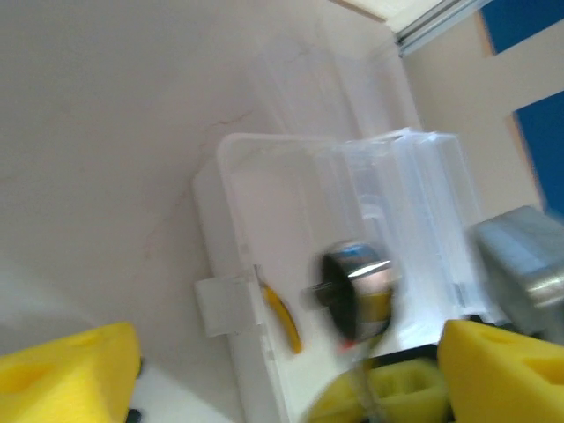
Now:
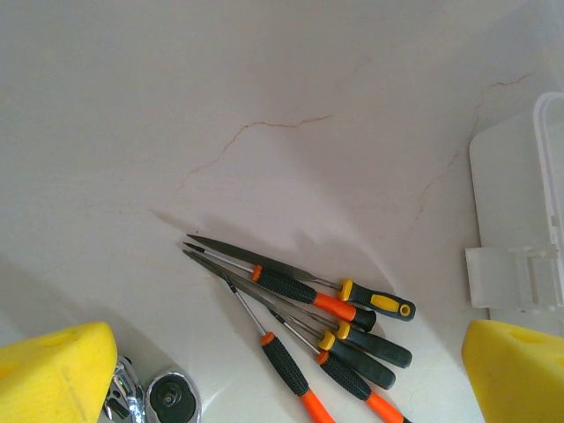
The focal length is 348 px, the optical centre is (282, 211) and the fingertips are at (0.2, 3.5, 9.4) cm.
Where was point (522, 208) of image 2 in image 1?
[226, 239]
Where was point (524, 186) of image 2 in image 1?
[224, 220]
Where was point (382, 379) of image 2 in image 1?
out of view
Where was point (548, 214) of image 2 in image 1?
[238, 243]
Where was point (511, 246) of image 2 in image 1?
[224, 275]
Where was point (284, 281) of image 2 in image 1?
out of view
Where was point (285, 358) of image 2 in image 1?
out of view
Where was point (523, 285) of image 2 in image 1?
[236, 310]
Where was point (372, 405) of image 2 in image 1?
out of view
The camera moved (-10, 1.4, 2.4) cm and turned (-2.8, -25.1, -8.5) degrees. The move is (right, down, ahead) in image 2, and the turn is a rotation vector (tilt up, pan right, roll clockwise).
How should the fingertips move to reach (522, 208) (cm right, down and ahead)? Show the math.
Match in image 1: (226, 239)
Lens distortion: small
Corrected for the turn = (226, 239) rotated by (2.8, 25.1, 8.5) degrees = (379, 225)
Parallax in x = 379 − 522 = -143 px
Pixels from centre = 379 − 282 = 97 px
Depth = (focal length × move right − pixels from centre × move ahead) / parallax = (348 × (-10) − 97 × 2.4) / (-143) = (-3480 − 232.8) / (-143) = -3712.8 / (-143) = 26.0 cm
Right of the camera ≈ 18.2 cm
Down from the camera ≈ -0.2 cm
From the fingertips = (right, down, depth) − fingertips = (18.2, -0.2, 26.0) − (0.2, 3.5, 9.4) = (18.0, -3.7, 16.6) cm
Between the fingers? no
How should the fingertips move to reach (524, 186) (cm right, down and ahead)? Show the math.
Match in image 1: (224, 220)
Lens distortion: small
Corrected for the turn = (224, 220) rotated by (2.8, 25.1, 8.5) degrees = (379, 206)
Parallax in x = 379 − 524 = -145 px
Pixels from centre = 379 − 282 = 97 px
Depth = (focal length × move right − pixels from centre × move ahead) / parallax = (348 × (-10) − 97 × 2.4) / (-145) = (-3480 − 232.8) / (-145) = -3712.8 / (-145) = 25.6 cm
Right of the camera ≈ 18.1 cm
Down from the camera ≈ -1.8 cm
From the fingertips = (right, down, depth) − fingertips = (18.1, -1.8, 25.6) − (0.2, 3.5, 9.4) = (17.9, -5.3, 16.2) cm
Between the fingers? no
